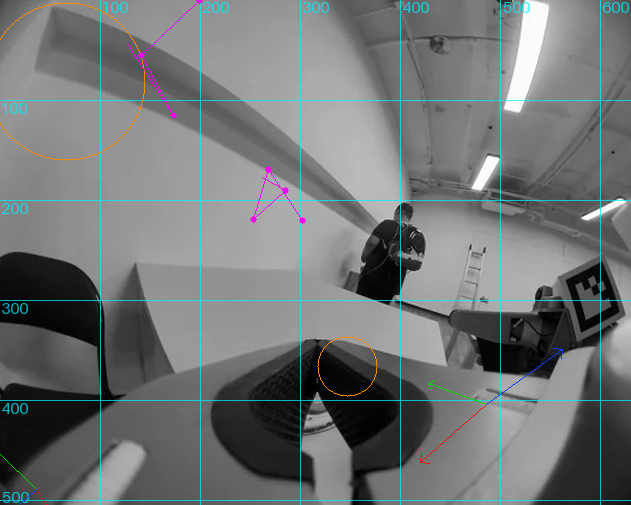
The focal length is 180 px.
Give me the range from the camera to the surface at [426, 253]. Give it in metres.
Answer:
3.94 metres
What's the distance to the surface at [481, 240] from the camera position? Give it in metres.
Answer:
3.34 metres
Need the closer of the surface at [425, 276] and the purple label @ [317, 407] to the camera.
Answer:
the purple label @ [317, 407]
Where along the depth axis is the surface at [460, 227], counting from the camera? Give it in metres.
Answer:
3.63 metres
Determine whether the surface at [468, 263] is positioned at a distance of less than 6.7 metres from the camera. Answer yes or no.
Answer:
yes
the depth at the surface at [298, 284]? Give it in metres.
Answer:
0.92 metres
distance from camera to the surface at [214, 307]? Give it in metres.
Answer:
0.43 metres
